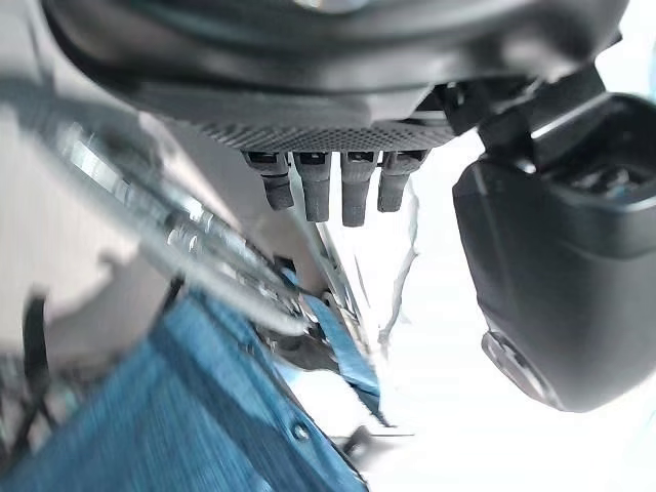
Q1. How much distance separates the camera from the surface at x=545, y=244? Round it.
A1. 0.06 metres

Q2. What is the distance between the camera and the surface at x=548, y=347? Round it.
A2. 0.08 metres

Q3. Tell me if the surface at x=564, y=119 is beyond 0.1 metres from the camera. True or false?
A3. False

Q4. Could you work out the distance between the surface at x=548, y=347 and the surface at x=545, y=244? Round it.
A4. 0.03 metres

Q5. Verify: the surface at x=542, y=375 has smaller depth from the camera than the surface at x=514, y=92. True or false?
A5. False

